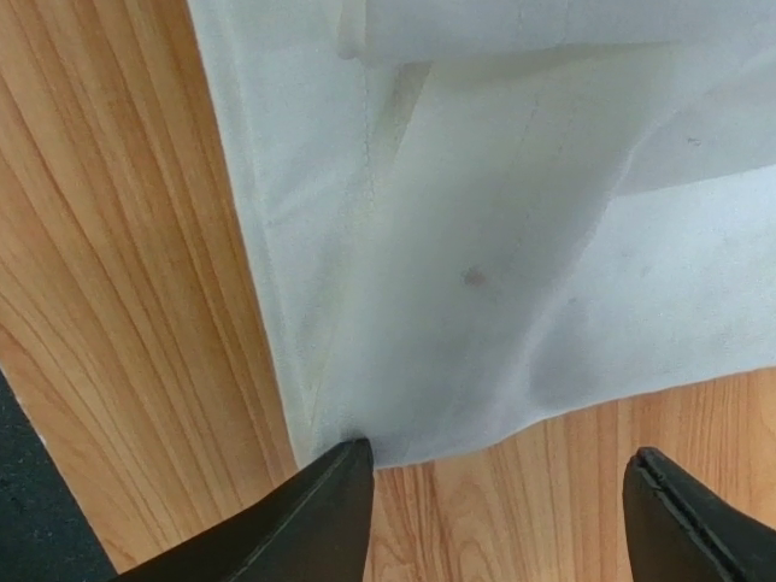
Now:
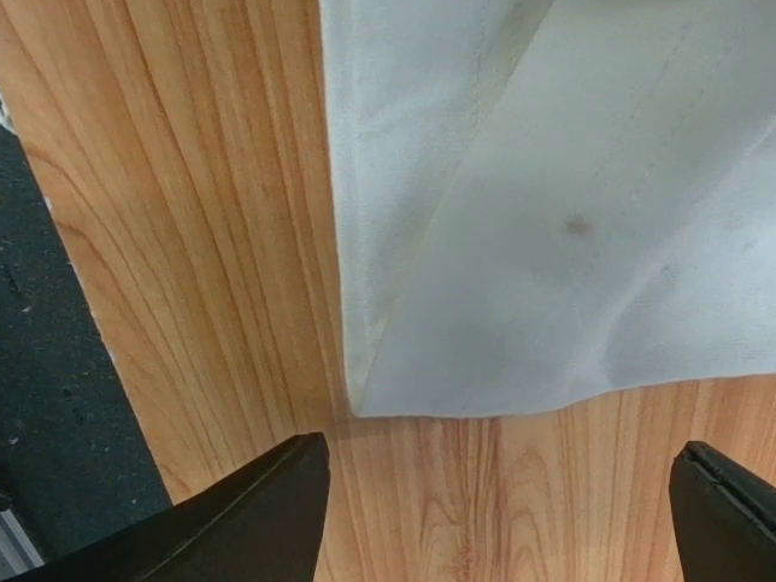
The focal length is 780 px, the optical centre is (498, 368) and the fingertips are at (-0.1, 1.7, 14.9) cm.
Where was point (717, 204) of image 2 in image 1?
[605, 238]
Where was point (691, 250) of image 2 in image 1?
[592, 281]
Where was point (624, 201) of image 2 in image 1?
[511, 251]
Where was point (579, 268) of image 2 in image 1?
[482, 315]
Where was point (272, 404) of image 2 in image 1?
[207, 466]
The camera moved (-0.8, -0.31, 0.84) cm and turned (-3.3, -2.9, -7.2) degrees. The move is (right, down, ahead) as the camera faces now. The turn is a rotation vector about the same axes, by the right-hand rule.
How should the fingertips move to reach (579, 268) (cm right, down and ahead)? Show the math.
Match in image 1: (482, 315)
Lens distortion: small
With the camera's turn undone = (482, 315) rotated by (3.3, 2.9, 7.2) degrees = (531, 271)
Parallax in x = 531 - 579 = -48 px
Pixels from centre = 531 - 498 = 33 px
Depth = (focal length × move right - pixels from centre × move ahead) / parallax = (780 × (-0.8) - 33 × 0.84) / (-48) = (-624 - 27.72) / (-48) = -651.72 / (-48) = 13.6 cm
Right of the camera = (x - centre x) × depth / focal length = (579 - 498) × 13.6 / 780 = 1.4 cm
Down from the camera = (y - centre y) × depth / focal length = (268 - 368) × 13.6 / 780 = -1.7 cm
From the fingertips = (right, down, depth) - fingertips = (1.4, -1.7, 13.6) - (-0.1, 1.7, 14.9) = (1.5, -3.4, -1.3) cm
If I closed now, would that point be between the fingertips? no
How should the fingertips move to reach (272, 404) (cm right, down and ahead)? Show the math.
Match in image 1: (207, 466)
Lens distortion: small
With the camera's turn undone = (207, 466) rotated by (3.3, 2.9, 7.2) degrees = (245, 386)
Parallax in x = 245 - 272 = -27 px
Pixels from centre = 245 - 498 = -253 px
Depth = (focal length × move right - pixels from centre × move ahead) / parallax = (780 × (-0.8) - (-253) × 0.84) / (-27) = (-624 - (-212.52)) / (-27) = -411.48 / (-27) = 15.2 cm
Right of the camera = (x - centre x) × depth / focal length = (272 - 498) × 15.2 / 780 = -4.4 cm
Down from the camera = (y - centre y) × depth / focal length = (404 - 368) × 15.2 / 780 = 0.7 cm
From the fingertips = (right, down, depth) - fingertips = (-4.4, 0.7, 15.2) - (-0.1, 1.7, 14.9) = (-4.3, -1.0, 0.3) cm
If I closed now, would that point be between the fingertips? maybe
